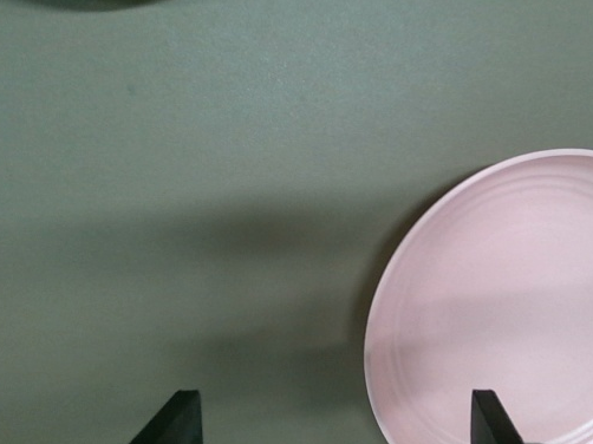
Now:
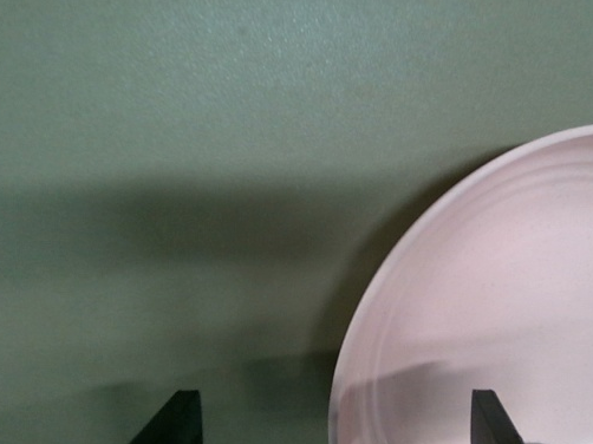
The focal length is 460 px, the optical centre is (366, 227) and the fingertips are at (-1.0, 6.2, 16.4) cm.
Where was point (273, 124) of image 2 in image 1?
[323, 157]
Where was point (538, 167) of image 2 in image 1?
[508, 179]
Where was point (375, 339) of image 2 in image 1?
[394, 304]
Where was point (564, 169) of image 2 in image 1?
[528, 180]
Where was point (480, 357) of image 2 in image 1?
[473, 319]
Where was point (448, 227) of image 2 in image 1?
[443, 224]
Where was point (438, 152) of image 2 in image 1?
[436, 172]
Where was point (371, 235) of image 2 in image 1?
[390, 231]
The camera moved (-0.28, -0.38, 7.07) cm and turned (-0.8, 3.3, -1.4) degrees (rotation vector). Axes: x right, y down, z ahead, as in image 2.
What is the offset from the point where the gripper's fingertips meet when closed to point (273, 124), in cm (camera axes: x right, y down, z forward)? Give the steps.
Same point in image 1: (323, 157)
Lens distortion: small
With the camera's turn undone = (323, 157) rotated by (0.8, -3.3, 1.4) degrees = (298, 149)
Disparity in x = 298 − 273 = 25 px
Pixels from centre = 298 − 366 = -68 px
Depth = (focal length × move right − pixels from centre × move ahead) ÷ disparity = (460 × (-0.28) − (-68) × 7.07) ÷ 25 = (-128.8 − (-480.76)) ÷ 25 = 351.96 ÷ 25 = 14.1 cm
Right of the camera = (x − centre x) × depth ÷ focal length = (273 − 366) × 14.1 ÷ 460 = -2.9 cm
Down from the camera = (y − centre y) × depth ÷ focal length = (124 − 227) × 14.1 ÷ 460 = -3.2 cm
Offset = (right, down, depth) − fingertips = (-2.9, -3.2, 14.1) − (-1.0, 6.2, 16.4) = (-1.9, -9.4, -2.3) cm
Would the fingertips close on that exact spot? no
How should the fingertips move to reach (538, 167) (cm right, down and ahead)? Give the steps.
Same point in image 1: (508, 179)
Lens distortion: small
With the camera's turn undone = (508, 179) rotated by (0.8, -3.3, 1.4) degrees = (481, 176)
Disparity in x = 481 − 538 = -57 px
Pixels from centre = 481 − 366 = 115 px
Depth = (focal length × move right − pixels from centre × move ahead) ÷ disparity = (460 × (-0.28) − 115 × 7.07) ÷ (-57) = (-128.8 − 813.05) ÷ (-57) = -941.85 ÷ (-57) = 16.5 cm
Right of the camera = (x − centre x) × depth ÷ focal length = (538 − 366) × 16.5 ÷ 460 = 6.2 cm
Down from the camera = (y − centre y) × depth ÷ focal length = (167 − 227) × 16.5 ÷ 460 = -2.2 cm
Offset = (right, down, depth) − fingertips = (6.2, -2.2, 16.5) − (-1.0, 6.2, 16.4) = (7.2, -8.4, 0.1) cm
Would the fingertips close on that exact spot? no
